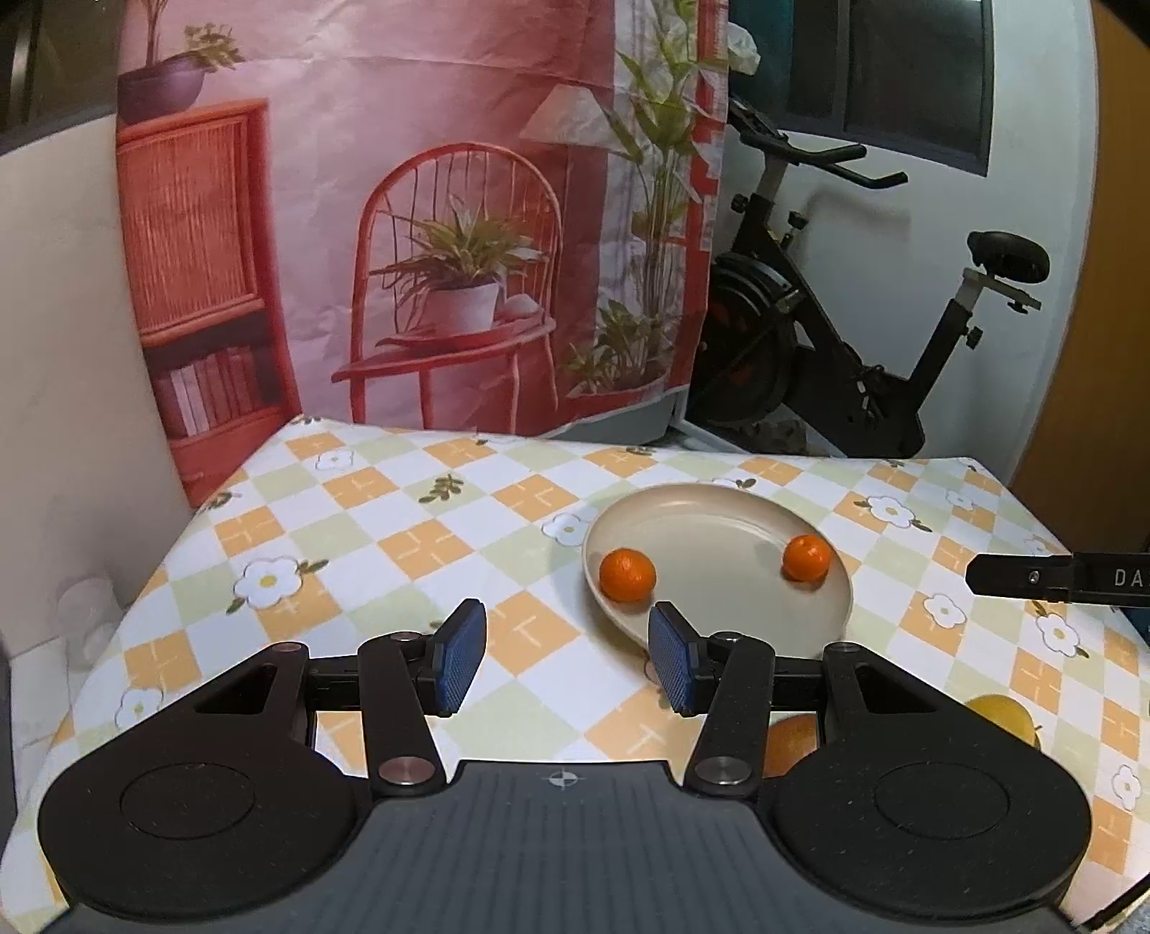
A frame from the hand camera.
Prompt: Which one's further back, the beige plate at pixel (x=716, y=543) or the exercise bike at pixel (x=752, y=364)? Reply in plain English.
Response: I think the exercise bike.

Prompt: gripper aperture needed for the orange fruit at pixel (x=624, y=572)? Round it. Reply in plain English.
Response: My estimate is 0.04 m.

